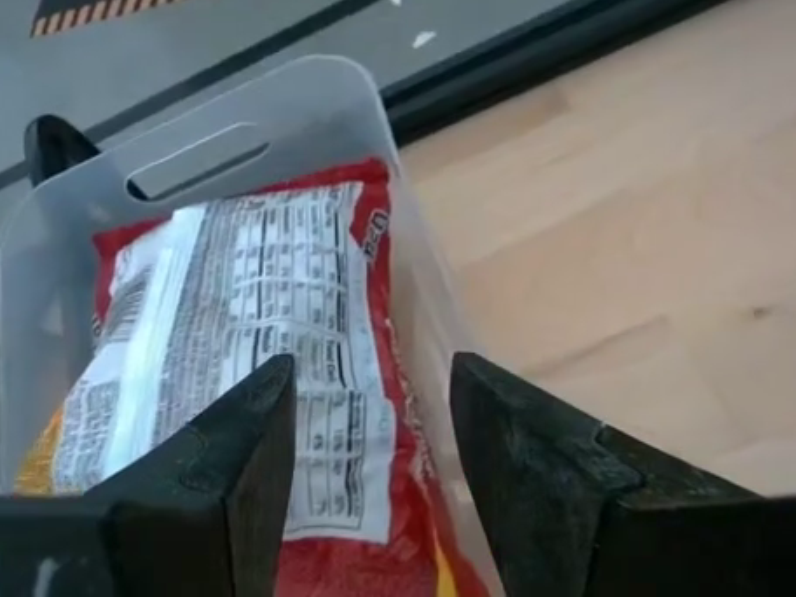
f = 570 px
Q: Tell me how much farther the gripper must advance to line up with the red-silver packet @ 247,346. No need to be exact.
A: 0.04 m.
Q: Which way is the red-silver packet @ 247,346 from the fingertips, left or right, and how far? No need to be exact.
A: 0.03 m left.
